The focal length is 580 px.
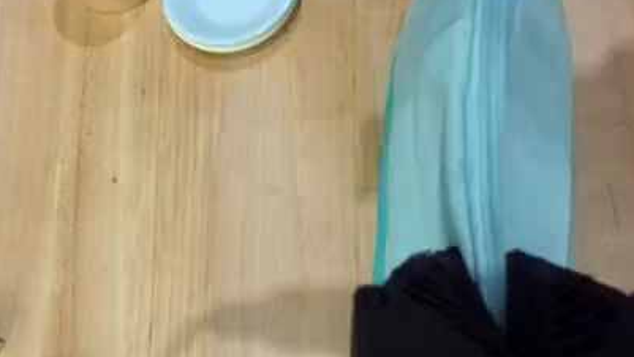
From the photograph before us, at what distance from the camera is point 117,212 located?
1.031ft

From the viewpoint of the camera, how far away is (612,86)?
0.935 ft

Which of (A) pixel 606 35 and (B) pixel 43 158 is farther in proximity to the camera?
(B) pixel 43 158

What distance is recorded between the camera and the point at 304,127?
310 mm

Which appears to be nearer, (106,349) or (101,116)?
(106,349)

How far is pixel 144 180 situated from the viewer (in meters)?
0.32

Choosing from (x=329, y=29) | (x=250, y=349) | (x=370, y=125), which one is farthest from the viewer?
(x=329, y=29)

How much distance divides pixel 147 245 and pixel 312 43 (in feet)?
0.46

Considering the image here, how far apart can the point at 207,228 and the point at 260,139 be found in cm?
5.5

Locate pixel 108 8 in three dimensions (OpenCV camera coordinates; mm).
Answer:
(-123, -100, 355)

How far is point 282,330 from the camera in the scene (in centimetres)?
27.6

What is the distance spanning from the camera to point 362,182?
0.962 feet

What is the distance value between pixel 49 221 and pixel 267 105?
0.14m

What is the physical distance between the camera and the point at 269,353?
0.898 feet

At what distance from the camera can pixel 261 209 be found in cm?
29.9

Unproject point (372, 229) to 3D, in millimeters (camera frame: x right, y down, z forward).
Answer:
(28, 26, 284)

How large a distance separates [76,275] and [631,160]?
0.29m

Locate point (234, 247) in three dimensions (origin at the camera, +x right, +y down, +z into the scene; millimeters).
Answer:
(-42, 35, 295)

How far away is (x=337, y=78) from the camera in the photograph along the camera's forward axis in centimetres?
31.6

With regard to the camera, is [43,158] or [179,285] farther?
[43,158]

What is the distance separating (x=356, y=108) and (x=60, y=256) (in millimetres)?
177

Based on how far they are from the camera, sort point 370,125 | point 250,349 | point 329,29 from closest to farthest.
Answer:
point 250,349
point 370,125
point 329,29

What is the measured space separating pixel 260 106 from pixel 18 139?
144 mm
